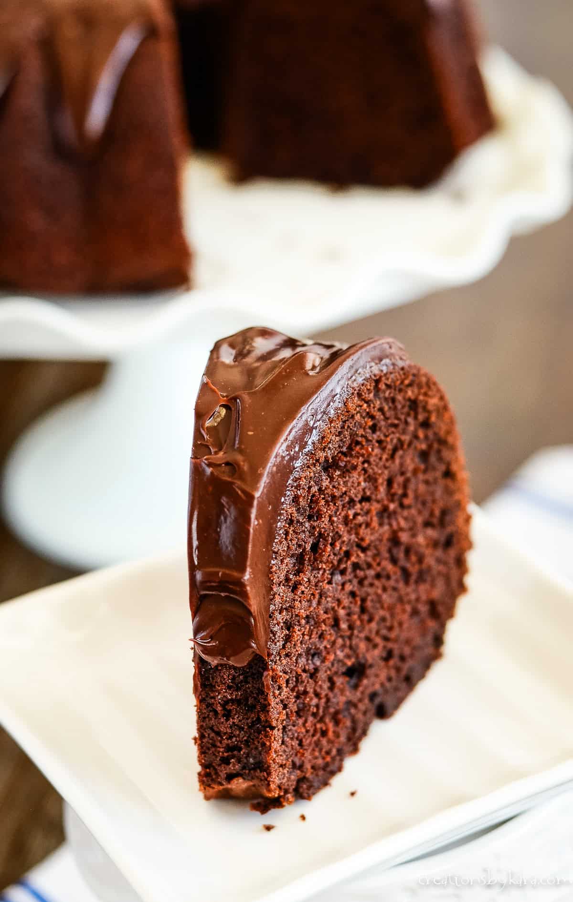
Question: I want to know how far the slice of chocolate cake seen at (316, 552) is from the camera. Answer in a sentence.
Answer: In this image, the depth of the slice of chocolate cake seen at (316, 552) is roughly 33.6 cm.

